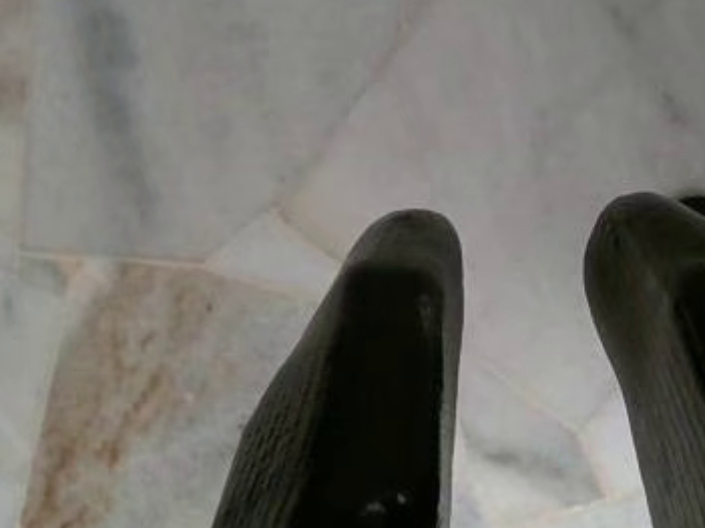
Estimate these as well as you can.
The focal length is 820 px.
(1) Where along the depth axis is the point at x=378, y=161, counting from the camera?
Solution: 72.1 cm
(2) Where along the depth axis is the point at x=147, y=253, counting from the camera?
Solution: 79.2 cm
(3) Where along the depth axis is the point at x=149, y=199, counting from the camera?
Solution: 78.7 cm
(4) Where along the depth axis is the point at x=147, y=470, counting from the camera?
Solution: 80.9 cm
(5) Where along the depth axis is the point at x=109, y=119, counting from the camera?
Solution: 79.3 cm
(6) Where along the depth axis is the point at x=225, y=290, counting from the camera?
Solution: 77.3 cm
